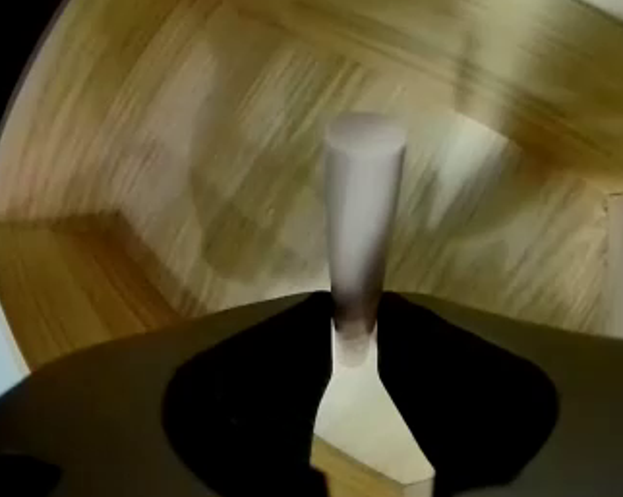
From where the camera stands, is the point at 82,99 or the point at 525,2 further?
the point at 82,99

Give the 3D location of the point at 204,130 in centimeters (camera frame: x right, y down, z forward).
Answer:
(-7.1, -7.2, 17.3)

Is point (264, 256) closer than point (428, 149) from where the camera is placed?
No

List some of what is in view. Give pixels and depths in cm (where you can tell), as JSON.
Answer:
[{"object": "tube", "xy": [364, 192]}, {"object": "drawer", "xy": [213, 29], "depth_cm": 15.5}]

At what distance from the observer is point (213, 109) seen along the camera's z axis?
0.553ft

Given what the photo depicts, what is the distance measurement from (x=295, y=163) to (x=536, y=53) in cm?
12.7

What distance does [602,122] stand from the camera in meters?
0.064

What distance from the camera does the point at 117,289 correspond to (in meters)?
0.174

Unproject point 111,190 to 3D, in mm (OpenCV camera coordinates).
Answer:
(-144, -33, 191)

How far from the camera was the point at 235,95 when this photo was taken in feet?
0.534

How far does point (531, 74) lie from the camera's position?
0.066 metres

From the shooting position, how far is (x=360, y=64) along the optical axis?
137mm

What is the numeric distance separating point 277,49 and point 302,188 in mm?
90

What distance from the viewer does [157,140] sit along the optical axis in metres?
0.184

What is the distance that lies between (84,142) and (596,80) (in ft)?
0.812

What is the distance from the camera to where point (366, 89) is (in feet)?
0.454

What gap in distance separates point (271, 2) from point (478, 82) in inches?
4.63

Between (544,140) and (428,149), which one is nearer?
(544,140)
